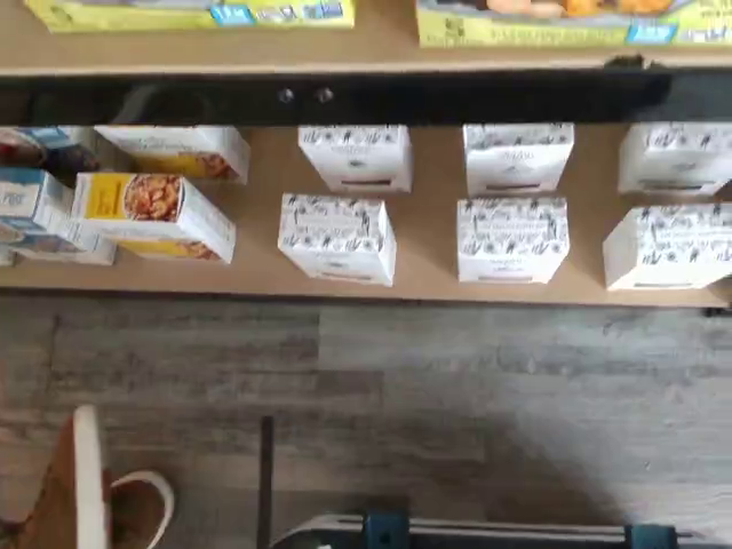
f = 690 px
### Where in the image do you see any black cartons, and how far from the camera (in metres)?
Not in frame

